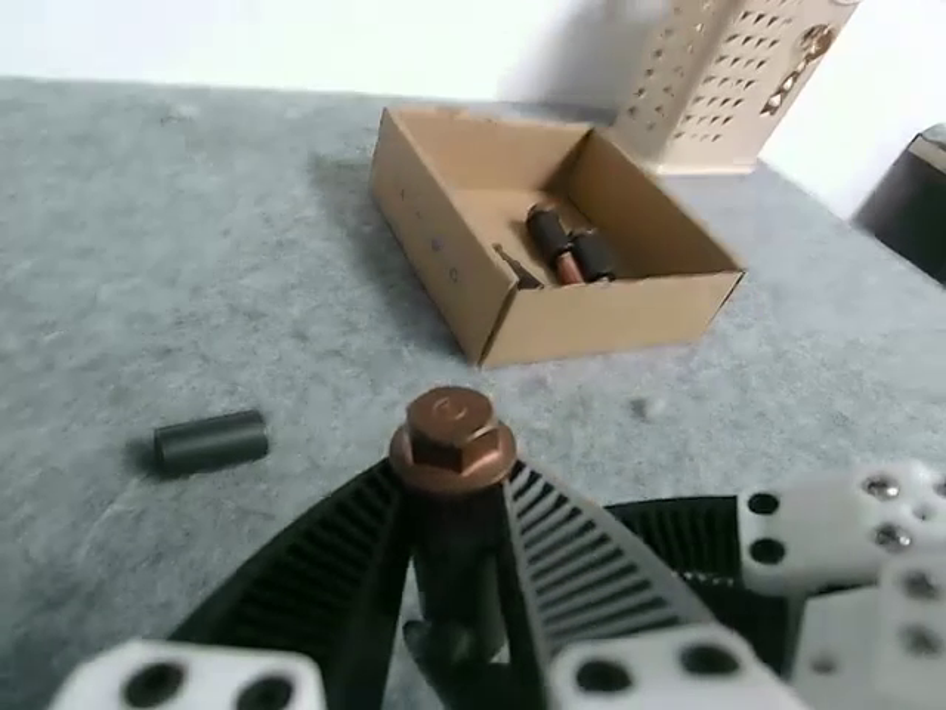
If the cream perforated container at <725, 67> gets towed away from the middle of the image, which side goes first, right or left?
right

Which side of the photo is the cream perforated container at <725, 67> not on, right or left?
left

